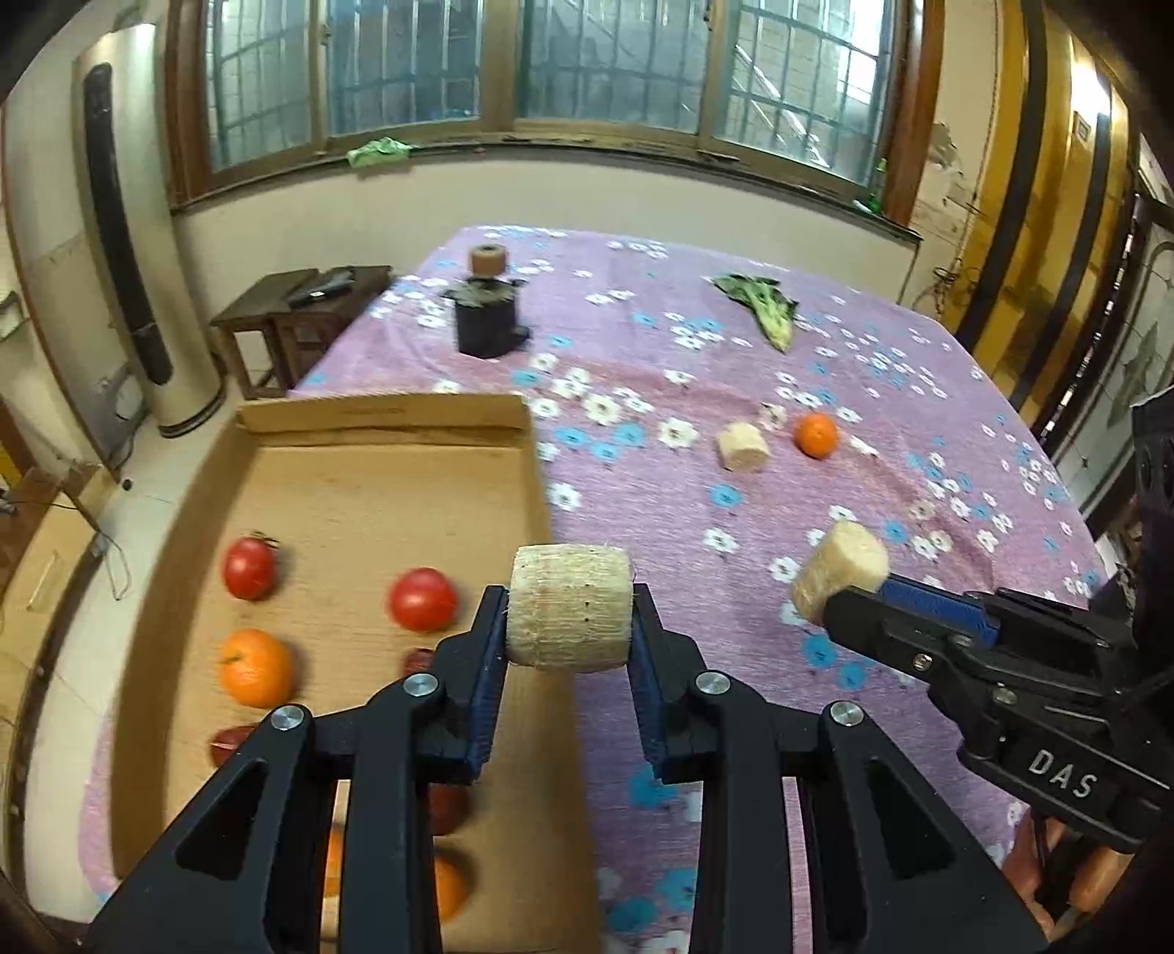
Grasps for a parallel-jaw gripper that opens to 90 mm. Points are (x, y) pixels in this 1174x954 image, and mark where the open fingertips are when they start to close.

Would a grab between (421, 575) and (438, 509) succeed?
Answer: No

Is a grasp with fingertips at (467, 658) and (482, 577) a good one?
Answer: No

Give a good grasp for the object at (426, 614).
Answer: [[371, 625], [478, 596]]

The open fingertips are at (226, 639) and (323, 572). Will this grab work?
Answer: No

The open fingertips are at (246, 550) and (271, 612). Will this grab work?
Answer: Yes

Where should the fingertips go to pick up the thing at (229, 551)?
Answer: [[219, 575], [298, 580]]

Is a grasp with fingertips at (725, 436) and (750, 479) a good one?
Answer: Yes

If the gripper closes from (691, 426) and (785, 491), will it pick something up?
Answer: Yes

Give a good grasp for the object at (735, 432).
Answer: [[699, 440], [776, 474]]

